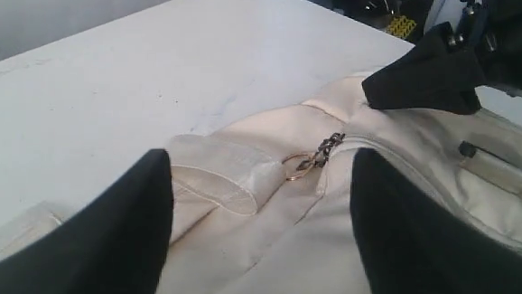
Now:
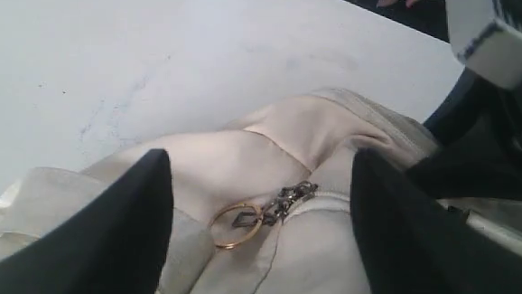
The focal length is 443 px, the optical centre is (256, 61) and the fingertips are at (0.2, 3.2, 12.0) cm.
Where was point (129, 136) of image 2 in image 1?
[225, 125]
